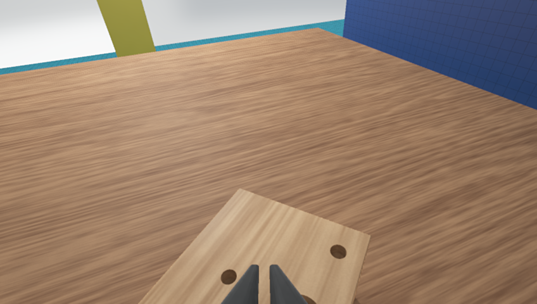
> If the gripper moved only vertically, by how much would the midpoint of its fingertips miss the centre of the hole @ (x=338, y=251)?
1.6 inches
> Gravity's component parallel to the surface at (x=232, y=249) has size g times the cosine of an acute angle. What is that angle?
90 deg
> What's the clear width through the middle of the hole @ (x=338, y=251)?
0.3 inches
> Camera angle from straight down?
54 deg
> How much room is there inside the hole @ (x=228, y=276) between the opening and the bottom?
0.3 inches
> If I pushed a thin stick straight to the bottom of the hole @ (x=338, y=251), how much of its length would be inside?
0.3 inches
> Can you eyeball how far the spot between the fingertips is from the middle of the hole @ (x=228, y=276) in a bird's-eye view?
0.8 inches
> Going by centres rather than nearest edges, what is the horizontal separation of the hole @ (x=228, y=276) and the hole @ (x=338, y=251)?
2.1 inches
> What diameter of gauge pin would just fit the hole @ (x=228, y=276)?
0.3 inches
